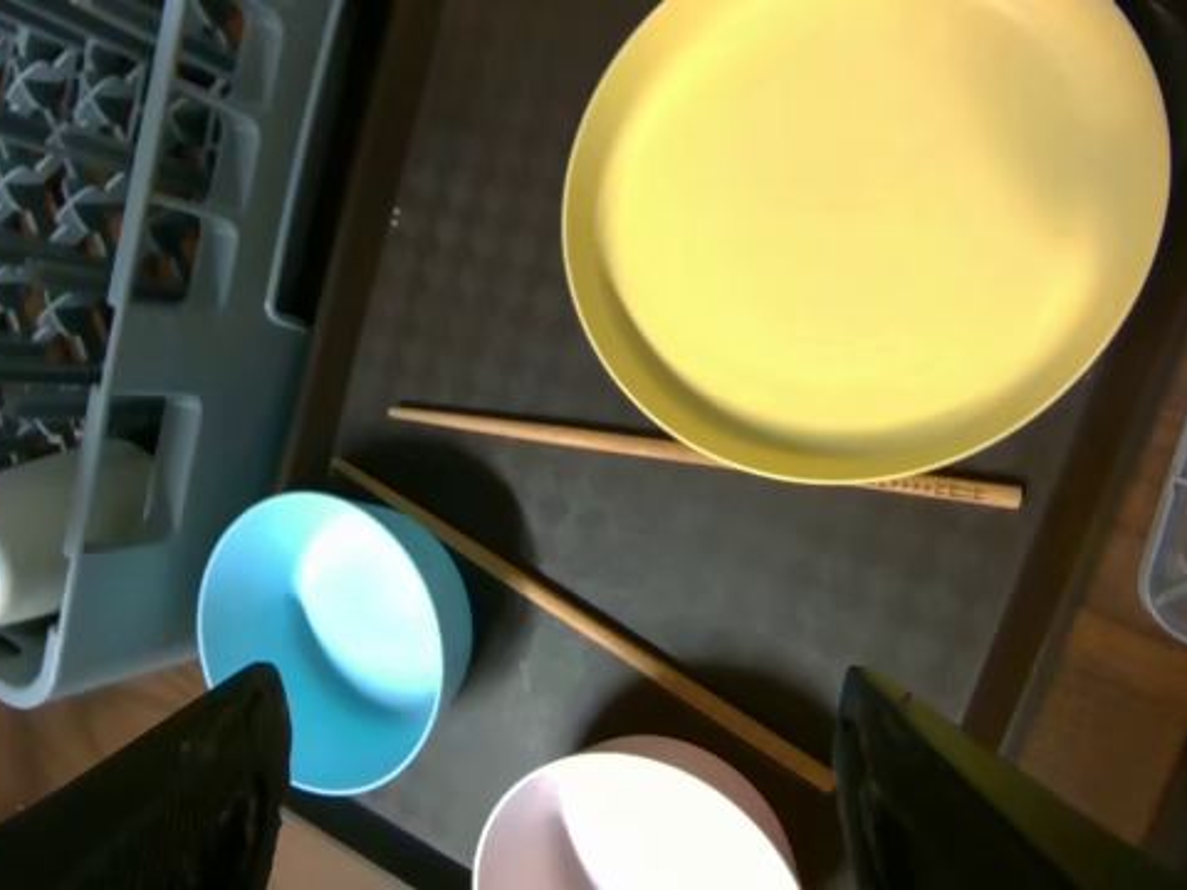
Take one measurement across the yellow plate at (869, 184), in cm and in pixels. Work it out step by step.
Physical size ≈ 18.3 cm
Edges: (565, 241), (1156, 241)
Apparent size = 1156 − 565 = 591 px
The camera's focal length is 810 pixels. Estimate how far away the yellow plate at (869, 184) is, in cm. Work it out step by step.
Distance from the camera = focal length × physical size / apparent size = 810 × 18.3 / 591 = 25.1 cm
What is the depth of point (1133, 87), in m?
0.229
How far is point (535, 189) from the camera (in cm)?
32.1
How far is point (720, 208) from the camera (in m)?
0.291
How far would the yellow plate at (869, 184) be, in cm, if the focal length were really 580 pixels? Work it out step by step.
Distance from the camera = focal length × physical size / apparent size = 580 × 18.3 / 591 = 18.0 cm
